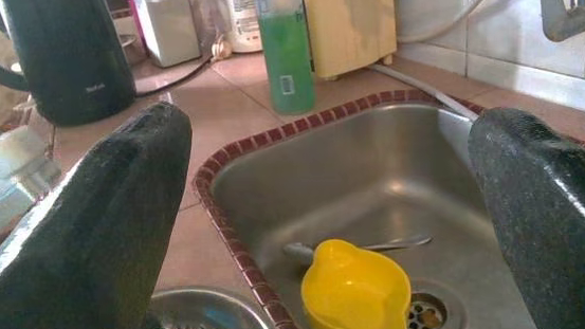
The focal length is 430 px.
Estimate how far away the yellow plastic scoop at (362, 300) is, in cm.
42.2
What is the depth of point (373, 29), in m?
0.644
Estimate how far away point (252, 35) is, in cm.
86.7
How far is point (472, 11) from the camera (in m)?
0.552
